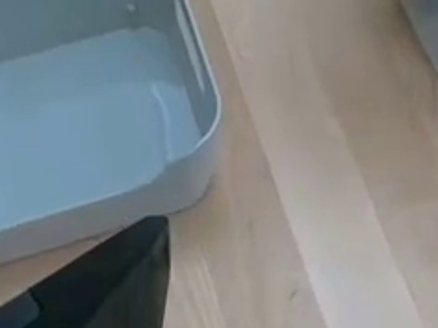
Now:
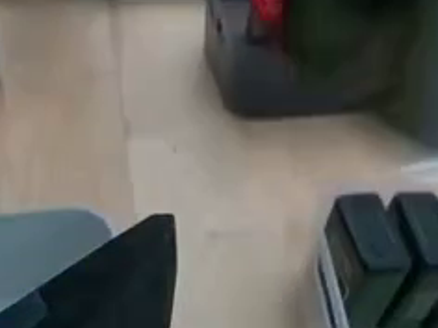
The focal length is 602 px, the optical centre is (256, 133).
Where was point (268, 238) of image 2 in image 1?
out of view
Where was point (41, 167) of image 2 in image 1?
out of view
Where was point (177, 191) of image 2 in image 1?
out of view
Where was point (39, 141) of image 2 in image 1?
out of view
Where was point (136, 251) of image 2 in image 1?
on the gripper
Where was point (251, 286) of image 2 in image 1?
out of view
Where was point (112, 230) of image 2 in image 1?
out of view
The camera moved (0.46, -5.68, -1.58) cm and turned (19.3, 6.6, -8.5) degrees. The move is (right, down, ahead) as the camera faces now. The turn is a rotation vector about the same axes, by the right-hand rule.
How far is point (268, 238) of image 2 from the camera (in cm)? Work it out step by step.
In image 1: out of view, so can't triangulate
Estimated depth: about 44.2 cm
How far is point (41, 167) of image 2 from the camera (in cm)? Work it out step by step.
In image 1: out of view, so can't triangulate
Estimated depth: about 44.7 cm
